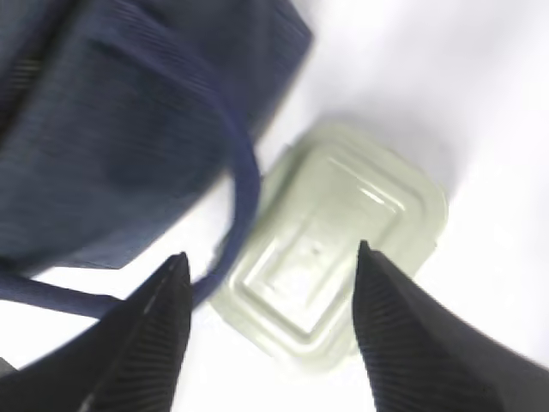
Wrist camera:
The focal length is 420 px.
- To get my fingers lined up with the lid, which way and how far do I move sideways in millimeters? Use signs: + is right.
= 39
- How far should the end effector advance along its axis to be level with the lid in millimeters?
= 110
